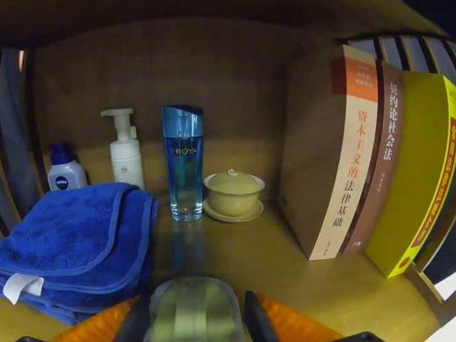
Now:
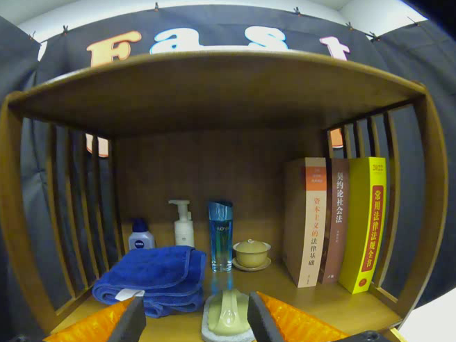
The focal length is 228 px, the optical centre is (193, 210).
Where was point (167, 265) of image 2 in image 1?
[77, 226]
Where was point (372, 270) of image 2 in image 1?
[421, 245]
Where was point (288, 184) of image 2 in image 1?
[294, 92]
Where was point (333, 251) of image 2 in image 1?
[370, 206]
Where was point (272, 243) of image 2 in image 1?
[265, 179]
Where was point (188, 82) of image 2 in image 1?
out of view
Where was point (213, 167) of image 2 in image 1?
[175, 59]
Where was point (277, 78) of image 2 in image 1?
out of view
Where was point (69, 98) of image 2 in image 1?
out of view
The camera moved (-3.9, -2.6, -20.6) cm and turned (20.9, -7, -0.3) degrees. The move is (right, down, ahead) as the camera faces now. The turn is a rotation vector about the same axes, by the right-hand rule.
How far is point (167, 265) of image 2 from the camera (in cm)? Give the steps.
Match in image 1: (77, 226)
Lens distortion: too large to triangulate
Depth ~ 39.0 cm
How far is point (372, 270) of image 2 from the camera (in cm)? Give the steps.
Match in image 1: (421, 245)
Lens distortion: too large to triangulate
Depth ~ 31.1 cm
